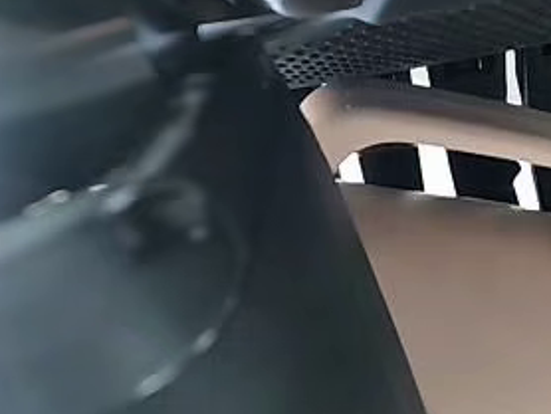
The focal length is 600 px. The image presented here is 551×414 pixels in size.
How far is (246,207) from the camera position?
63 mm

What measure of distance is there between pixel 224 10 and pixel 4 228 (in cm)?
2.8

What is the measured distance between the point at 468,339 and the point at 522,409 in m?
0.015

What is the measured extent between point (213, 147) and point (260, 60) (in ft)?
0.037

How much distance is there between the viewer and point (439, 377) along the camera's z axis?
0.329ft

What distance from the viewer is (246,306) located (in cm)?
6.4

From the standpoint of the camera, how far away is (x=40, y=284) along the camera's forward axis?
61mm

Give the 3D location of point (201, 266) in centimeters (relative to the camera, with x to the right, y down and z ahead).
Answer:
(-0.7, 0.5, 6.2)

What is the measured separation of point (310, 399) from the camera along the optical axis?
0.221 ft

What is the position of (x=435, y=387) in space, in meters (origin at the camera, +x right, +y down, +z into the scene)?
(0.026, 0.030, 0.100)

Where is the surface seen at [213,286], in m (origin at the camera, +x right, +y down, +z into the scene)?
(-0.006, 0.007, 0.063)

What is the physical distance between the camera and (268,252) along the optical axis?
65 millimetres

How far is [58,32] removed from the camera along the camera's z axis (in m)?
0.059

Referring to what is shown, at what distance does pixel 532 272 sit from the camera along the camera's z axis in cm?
10.7

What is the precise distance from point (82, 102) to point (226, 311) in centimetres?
2.4

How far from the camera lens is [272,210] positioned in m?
0.065
